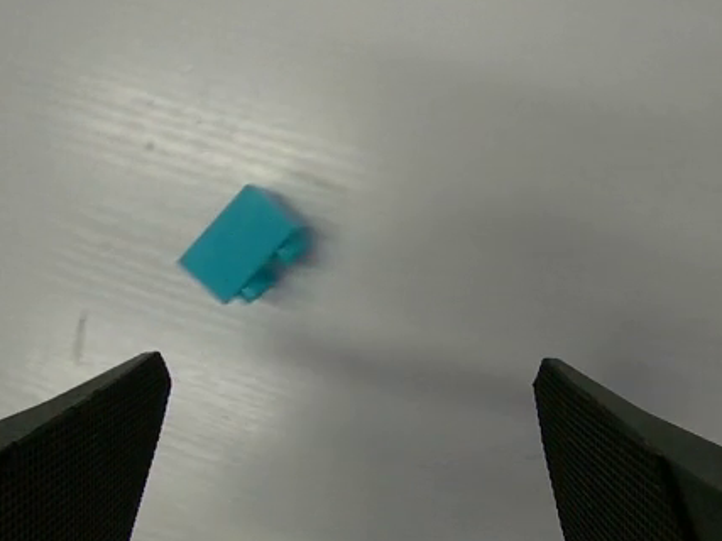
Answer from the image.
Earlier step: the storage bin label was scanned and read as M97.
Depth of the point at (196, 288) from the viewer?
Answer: 22.4 cm
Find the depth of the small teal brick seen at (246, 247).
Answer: 19.2 cm
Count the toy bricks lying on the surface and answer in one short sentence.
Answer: There is one toy brick on the surface.
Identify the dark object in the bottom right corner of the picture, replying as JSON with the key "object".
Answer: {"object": "gripper finger"}
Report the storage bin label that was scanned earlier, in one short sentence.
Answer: The storage bin label was M97.
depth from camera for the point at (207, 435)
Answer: 22.7 cm
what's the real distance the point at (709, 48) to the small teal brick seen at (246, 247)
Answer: 16.0 cm
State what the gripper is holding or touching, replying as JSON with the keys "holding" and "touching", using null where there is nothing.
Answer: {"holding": null, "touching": null}
